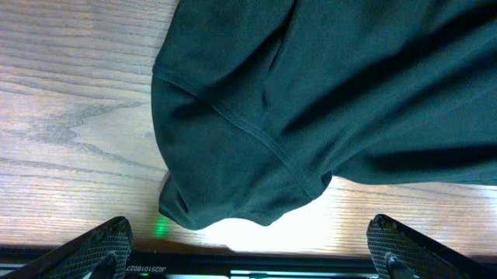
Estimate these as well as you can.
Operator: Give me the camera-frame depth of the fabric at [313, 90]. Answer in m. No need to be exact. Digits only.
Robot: 0.20
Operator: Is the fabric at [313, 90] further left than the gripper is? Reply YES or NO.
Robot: NO
